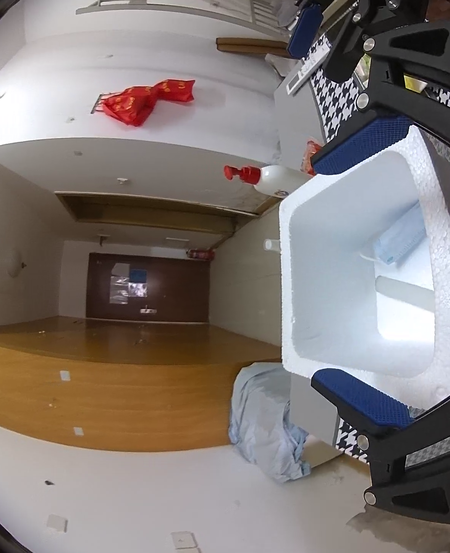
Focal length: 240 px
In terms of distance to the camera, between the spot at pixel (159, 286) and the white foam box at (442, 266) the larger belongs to the spot at pixel (159, 286).
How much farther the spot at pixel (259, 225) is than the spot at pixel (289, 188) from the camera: 1.99 m.
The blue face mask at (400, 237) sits 0.20 m from the camera.
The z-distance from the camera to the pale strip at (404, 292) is 0.22 m.
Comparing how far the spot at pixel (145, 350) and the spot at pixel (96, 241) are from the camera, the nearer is the spot at pixel (145, 350).
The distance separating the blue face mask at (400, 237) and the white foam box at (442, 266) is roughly 0.15 m.
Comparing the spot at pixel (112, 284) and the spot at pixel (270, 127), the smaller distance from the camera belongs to the spot at pixel (270, 127).
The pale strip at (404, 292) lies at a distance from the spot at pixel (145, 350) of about 1.62 m.
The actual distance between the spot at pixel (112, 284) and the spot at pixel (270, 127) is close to 3.15 m.
